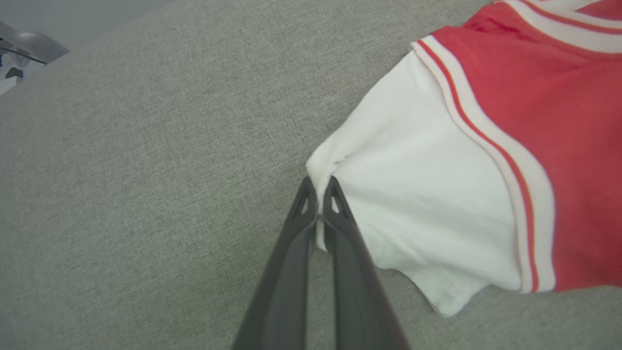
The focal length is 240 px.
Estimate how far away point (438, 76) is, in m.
0.136
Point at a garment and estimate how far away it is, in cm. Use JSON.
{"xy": [445, 218], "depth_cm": 11.7}
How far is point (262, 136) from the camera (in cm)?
14.6
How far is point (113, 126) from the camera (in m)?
0.156
